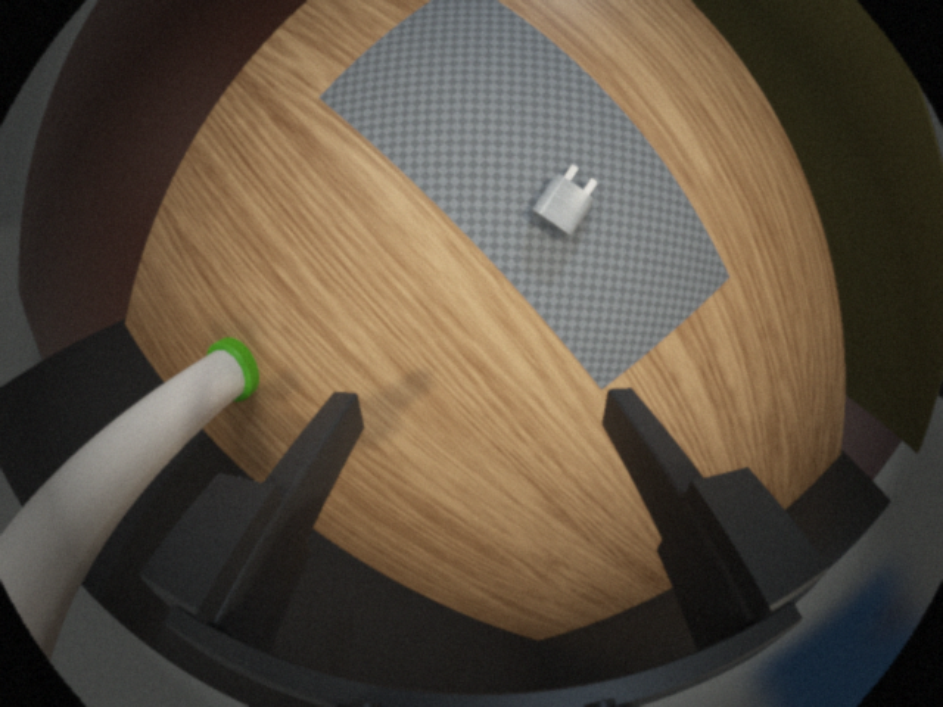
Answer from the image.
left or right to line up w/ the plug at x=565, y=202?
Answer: right
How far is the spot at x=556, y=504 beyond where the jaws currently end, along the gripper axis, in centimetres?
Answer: 20.6
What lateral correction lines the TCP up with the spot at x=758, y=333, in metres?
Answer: 0.374 right
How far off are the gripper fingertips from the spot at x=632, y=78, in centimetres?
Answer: 36.1
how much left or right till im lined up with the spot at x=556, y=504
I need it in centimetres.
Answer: 11.4 right
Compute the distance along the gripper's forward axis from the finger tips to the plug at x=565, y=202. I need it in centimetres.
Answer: 17.3
